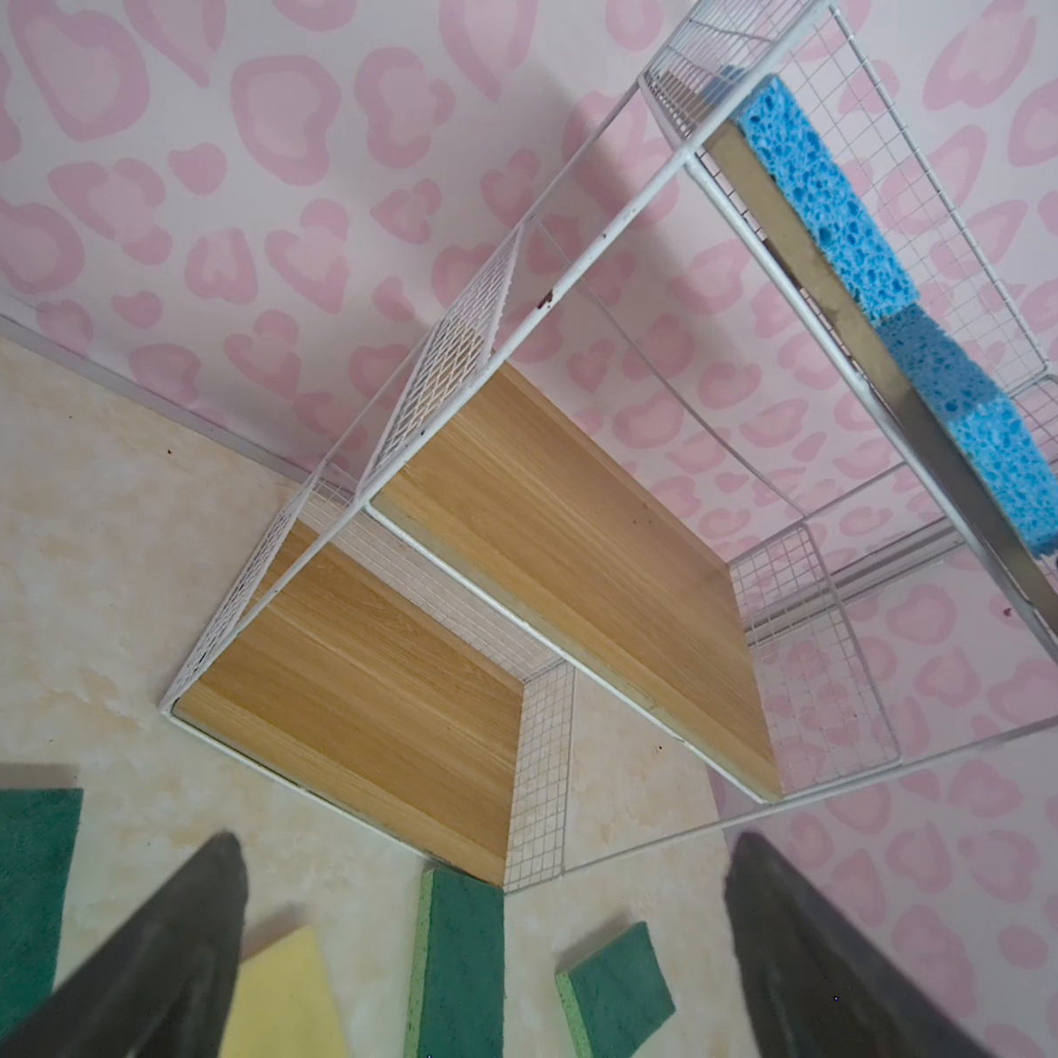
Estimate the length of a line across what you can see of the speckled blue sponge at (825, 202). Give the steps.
True span ~ 7.5 cm
Edge pixels: (753, 93), (898, 311)
Span in the image = sqrt((898 - 753)**2 + (311 - 93)**2) = 262 px
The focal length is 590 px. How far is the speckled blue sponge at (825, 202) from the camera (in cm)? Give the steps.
Distance from the camera = focal length * true span / span in the image = 590 * 7.5 / 262 = 16.9 cm
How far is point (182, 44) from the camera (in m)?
0.36
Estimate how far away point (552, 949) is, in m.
0.50
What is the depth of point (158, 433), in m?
0.49
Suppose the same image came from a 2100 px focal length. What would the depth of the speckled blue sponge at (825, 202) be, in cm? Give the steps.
Distance from the camera = focal length * true span / span in the image = 2100 * 7.5 / 262 = 60.1 cm
